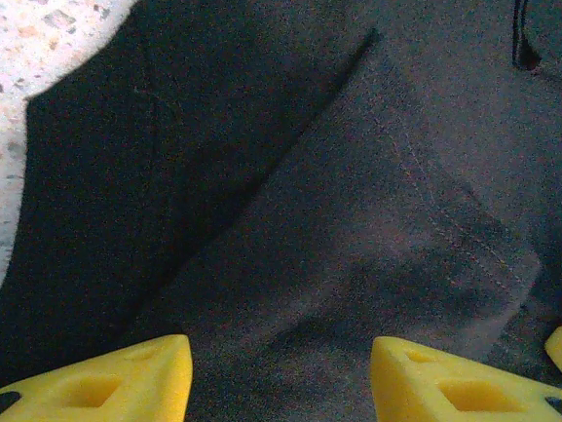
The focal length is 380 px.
(1) what depth is the spot at pixel (357, 330) at
(Unit: inches) Tell me briefly.
Solution: Around 5.1 inches.
(2) What depth would a depth sensor at the camera report for the spot at pixel (94, 50) in inches? Tell me briefly.
Solution: Roughly 3.2 inches from the viewpoint.
(3) Please determine how far apart the spot at pixel (556, 401) and the spot at pixel (357, 330) are. (Unit: inches) Answer in a sentence.
Solution: The distance is about 2.7 inches.
(4) How far is the spot at pixel (92, 302) from where the picture was taken in inches? Tell me briefly.
Solution: Maybe 3.3 inches.
(5) how much further back is the spot at pixel (544, 281) compared to the spot at pixel (556, 401)
(Unit: inches) Tell me briefly.
Solution: Just about 6.4 inches.
